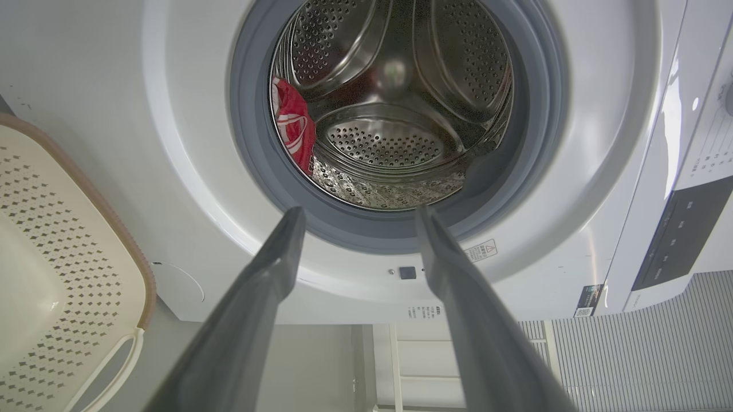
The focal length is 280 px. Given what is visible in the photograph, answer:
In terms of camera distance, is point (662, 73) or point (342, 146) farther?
point (342, 146)

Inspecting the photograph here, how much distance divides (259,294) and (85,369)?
0.41m

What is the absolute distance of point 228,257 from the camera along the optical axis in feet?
1.31

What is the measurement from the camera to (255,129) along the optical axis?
319 millimetres

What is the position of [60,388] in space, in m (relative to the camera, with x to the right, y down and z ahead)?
(-0.338, 0.213, 0.285)

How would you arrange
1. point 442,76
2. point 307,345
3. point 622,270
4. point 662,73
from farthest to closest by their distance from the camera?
1. point 307,345
2. point 442,76
3. point 622,270
4. point 662,73

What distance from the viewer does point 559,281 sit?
339 millimetres

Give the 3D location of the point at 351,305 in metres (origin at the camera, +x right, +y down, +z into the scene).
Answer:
(-0.021, 0.160, 0.416)

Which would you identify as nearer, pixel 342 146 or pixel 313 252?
pixel 313 252

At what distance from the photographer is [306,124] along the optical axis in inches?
20.19

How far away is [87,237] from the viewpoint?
344 millimetres

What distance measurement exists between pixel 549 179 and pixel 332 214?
0.27 metres

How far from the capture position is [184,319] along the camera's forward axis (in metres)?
0.52

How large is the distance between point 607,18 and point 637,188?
167mm

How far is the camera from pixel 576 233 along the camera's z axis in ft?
1.01

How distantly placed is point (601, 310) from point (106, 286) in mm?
664

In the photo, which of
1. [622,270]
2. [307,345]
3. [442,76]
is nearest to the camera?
[622,270]

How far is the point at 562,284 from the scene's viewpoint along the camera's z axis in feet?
1.12

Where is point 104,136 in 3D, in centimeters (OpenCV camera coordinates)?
(-31.5, -7.4, 32.9)

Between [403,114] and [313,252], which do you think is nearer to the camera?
[313,252]

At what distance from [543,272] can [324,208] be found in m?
0.29

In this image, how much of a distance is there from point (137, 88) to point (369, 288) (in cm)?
37.0

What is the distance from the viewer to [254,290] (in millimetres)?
75
